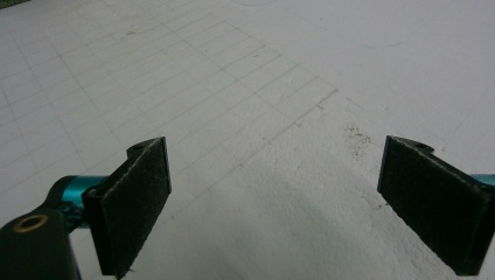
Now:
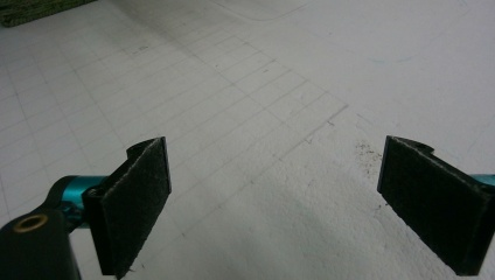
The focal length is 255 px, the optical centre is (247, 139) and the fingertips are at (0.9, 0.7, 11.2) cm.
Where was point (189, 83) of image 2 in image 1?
[178, 68]
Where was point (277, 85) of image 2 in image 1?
[267, 70]
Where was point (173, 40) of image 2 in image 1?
[161, 25]
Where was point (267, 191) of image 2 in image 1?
[257, 174]
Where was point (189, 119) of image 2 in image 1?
[178, 104]
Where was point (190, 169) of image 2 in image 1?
[179, 153]
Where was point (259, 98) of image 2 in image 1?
[249, 83]
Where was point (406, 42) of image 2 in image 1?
[397, 28]
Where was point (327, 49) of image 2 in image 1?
[318, 34]
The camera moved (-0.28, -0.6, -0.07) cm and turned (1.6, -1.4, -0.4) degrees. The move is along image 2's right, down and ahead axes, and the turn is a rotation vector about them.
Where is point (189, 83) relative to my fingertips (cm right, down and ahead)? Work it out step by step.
In image 1: (178, 68)
Lens distortion: small
With the camera's turn undone = (178, 68) rotated by (-1.6, 1.4, 0.4) degrees = (186, 76)
Shift in y = 76 - 83 = -7 px, too small to triangulate
Depth ≈ 21.4 cm
Right of the camera = (x - centre x) · depth / focal length = (189 - 247) · 21.4 / 255 = -4.9 cm
Down from the camera = (y - centre y) · depth / focal length = (83 - 139) · 21.4 / 255 = -4.7 cm
Offset = (right, down, depth) - fingertips = (-4.9, -4.7, 21.4) - (0.9, 0.7, 11.2) = (-5.8, -5.4, 10.2) cm
Would closing now pinch that exact spot? no
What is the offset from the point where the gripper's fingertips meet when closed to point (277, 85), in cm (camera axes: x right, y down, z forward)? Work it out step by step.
In image 1: (267, 70)
Lens distortion: small
With the camera's turn undone = (267, 70) rotated by (-1.6, 1.4, 0.4) degrees = (274, 78)
Shift in y = 78 - 85 = -7 px, too small to triangulate
Depth ≈ 20.6 cm
Right of the camera = (x - centre x) · depth / focal length = (277 - 247) · 20.6 / 255 = 2.4 cm
Down from the camera = (y - centre y) · depth / focal length = (85 - 139) · 20.6 / 255 = -4.4 cm
Offset = (right, down, depth) - fingertips = (2.4, -4.4, 20.6) - (0.9, 0.7, 11.2) = (1.5, -5.1, 9.4) cm
Would closing now pinch that exact spot? no
